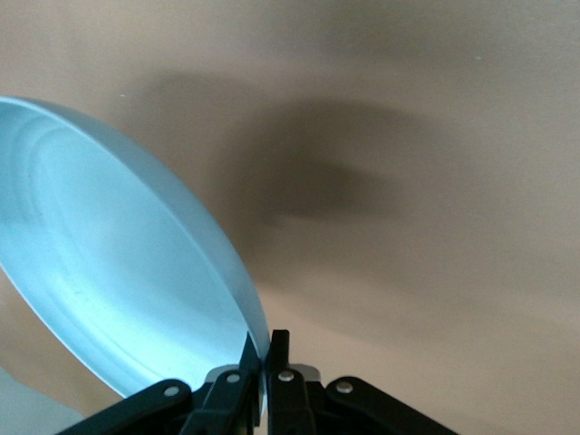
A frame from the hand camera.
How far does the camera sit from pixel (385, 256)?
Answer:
25.9 cm
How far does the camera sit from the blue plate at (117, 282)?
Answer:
21.1 cm
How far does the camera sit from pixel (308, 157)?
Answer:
24.0 cm
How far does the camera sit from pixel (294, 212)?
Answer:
26.8 cm
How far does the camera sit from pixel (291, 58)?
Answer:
21.0 cm
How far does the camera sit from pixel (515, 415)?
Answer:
29.3 cm
